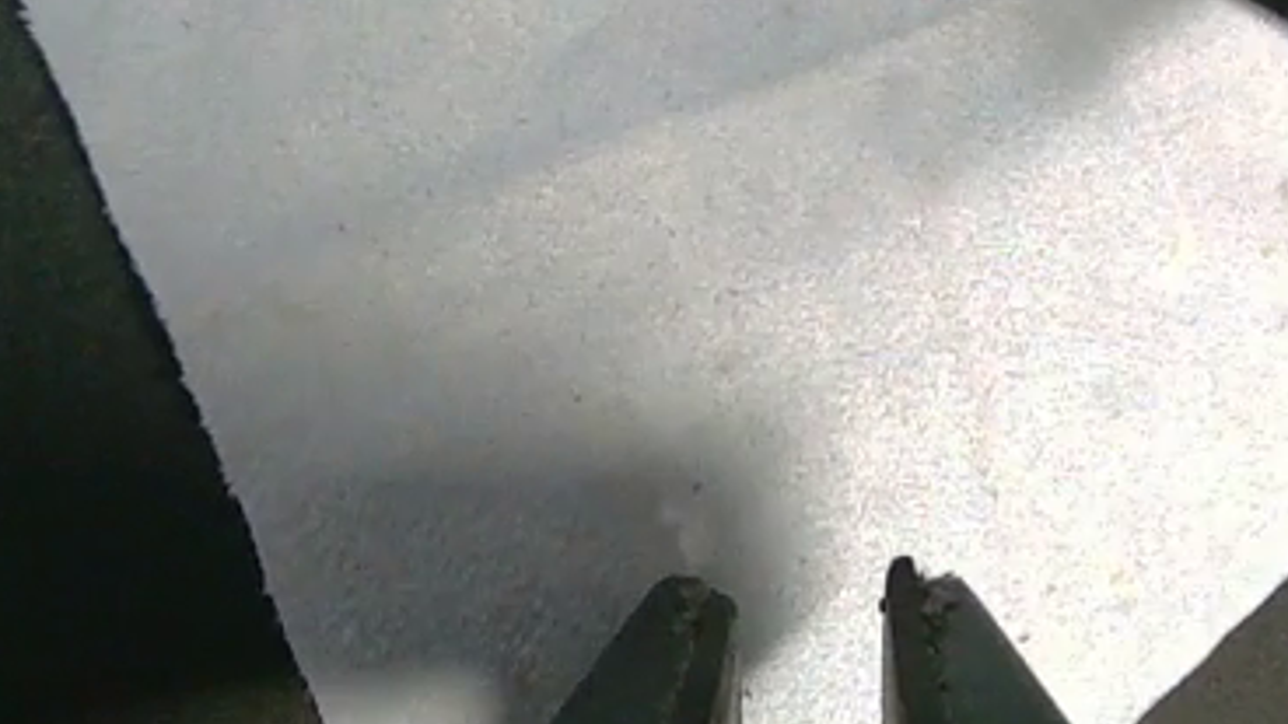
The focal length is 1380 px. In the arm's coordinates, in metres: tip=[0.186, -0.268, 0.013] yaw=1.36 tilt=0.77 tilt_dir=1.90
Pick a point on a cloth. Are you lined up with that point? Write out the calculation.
Cloth: at (733, 22)
Where the gripper would land if lowered straight down: (741, 612)
Offset right in the image ≈ -0.001 m
Offset up in the image ≈ 0.044 m
Image right, in the arm's axes = (cos(yaw), sin(yaw)) = (cos(1.36), sin(1.36)) = (0.209, 0.978)
Image up, in the arm's axes = (-sin(yaw), cos(yaw)) = (-0.978, 0.209)
Move = offset right * image right + offset up * image up = -0.001 * (0.209, 0.978) + 0.044 * (-0.978, 0.209) = (-0.043, 0.008) m
Goal = tip + move = (0.186, -0.268) + (-0.043, 0.008) = (0.143, -0.260) m
Distance to move = sqrt((-0.043)^2 + 0.008^2) = 0.044 m
Lined up (within 0.02 m)? 0.044 >= 0.02, so no
